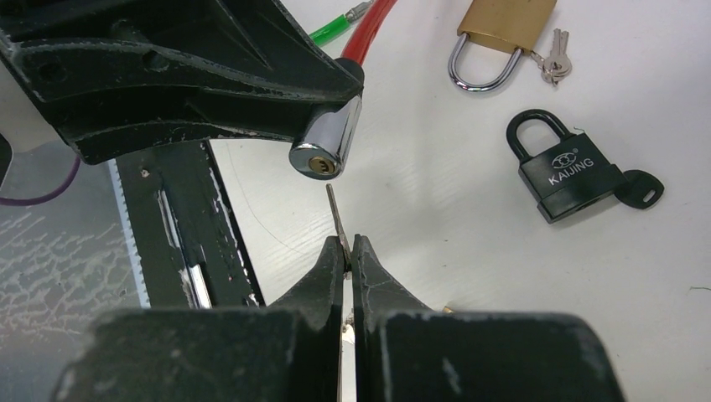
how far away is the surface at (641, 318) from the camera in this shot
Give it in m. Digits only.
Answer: 0.248
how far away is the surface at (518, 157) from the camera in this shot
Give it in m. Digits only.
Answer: 0.286
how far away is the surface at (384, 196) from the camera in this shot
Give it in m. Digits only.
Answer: 0.324
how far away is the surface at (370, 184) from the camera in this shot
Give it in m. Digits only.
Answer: 0.331
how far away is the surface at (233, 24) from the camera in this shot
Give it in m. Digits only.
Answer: 0.153
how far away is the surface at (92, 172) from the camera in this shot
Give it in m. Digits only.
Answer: 0.442
